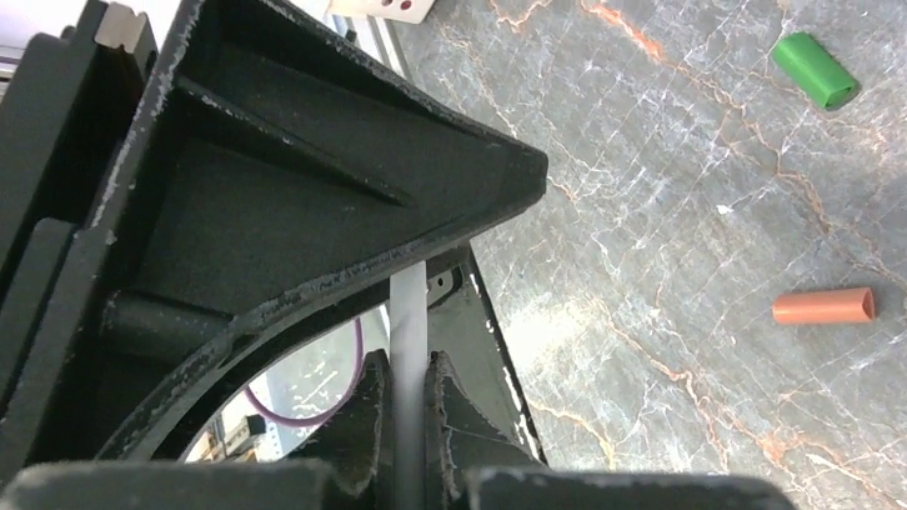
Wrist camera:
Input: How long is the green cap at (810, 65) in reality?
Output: 3.2cm
